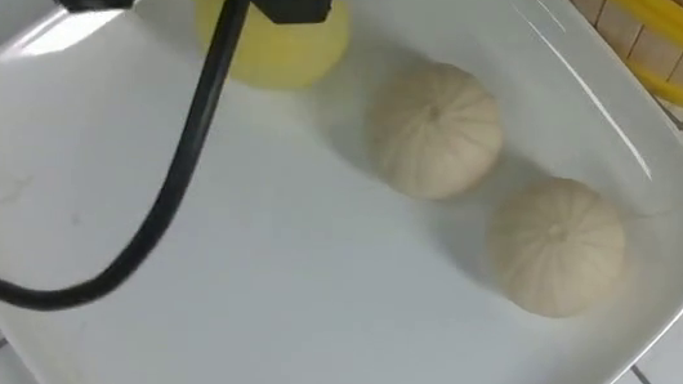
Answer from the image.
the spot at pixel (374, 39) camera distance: 47.8 centimetres
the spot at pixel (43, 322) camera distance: 45.3 centimetres
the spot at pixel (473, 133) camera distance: 43.1 centimetres
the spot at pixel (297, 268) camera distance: 45.5 centimetres
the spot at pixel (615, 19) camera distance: 43.8 centimetres
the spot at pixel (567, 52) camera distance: 46.2 centimetres
